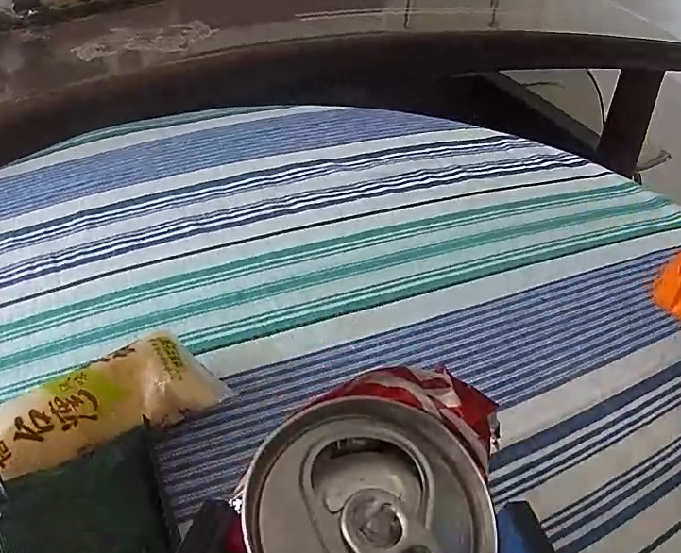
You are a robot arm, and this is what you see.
Q1. For pixel (x=599, y=473) and pixel (x=286, y=43), whose distance to the camera is larger?
A1. Pixel (x=286, y=43)

Q2. Can you tell how far pixel (x=269, y=221) is from the camera, in centimeters? Roughly is fine.
A2. 28 cm

Q3. Please tell me the depth of pixel (x=422, y=450) as seen from the camera. (in centimeters) Roughly is fine.
A3. 11 cm

Q4. is the camera less than 21 cm away from pixel (x=448, y=472)
(yes/no)
A4. Yes

Q5. Estimate the camera's range to pixel (x=406, y=19). (in centimeters) Roughly is fine.
A5. 48 cm

Q6. Tell me how far it is between pixel (x=422, y=450) and pixel (x=599, y=473). (in centimeters) Roughly is fine.
A6. 11 cm

Q7. Tell me if pixel (x=141, y=362) is beyond 30 cm from the camera. (yes/no)
A7. No

Q8. Distance from pixel (x=141, y=362) to pixel (x=448, y=472), in centimeters? Roughly is fine.
A8. 11 cm

